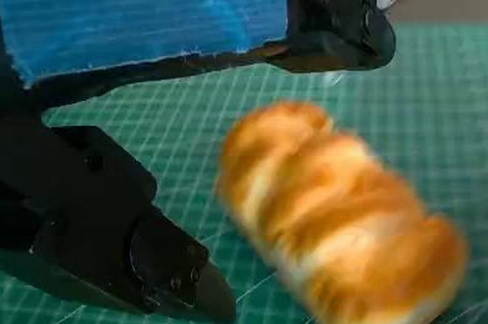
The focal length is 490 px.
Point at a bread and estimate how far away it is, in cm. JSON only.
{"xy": [338, 223], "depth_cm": 16.0}
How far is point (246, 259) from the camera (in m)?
0.214
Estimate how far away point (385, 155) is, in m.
0.253
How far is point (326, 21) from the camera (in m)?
0.111
